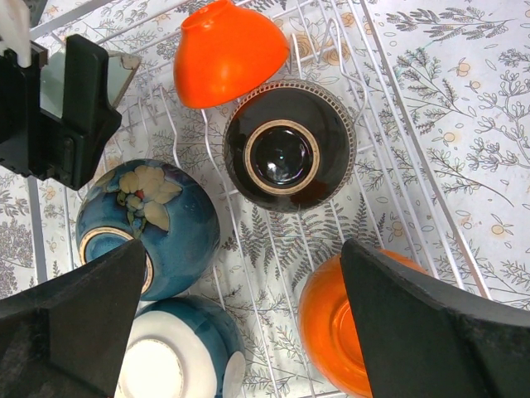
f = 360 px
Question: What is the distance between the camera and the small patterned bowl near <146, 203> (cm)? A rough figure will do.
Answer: 26 centimeters.

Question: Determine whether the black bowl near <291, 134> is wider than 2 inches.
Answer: Yep.

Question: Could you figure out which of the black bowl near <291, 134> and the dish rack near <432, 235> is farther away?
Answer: The dish rack.

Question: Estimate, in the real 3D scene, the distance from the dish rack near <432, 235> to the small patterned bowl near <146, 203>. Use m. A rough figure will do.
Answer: 0.24 meters.

